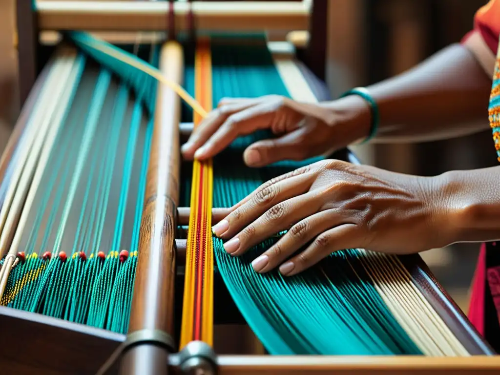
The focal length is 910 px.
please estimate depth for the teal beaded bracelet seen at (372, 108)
Approx. 85.4 centimeters

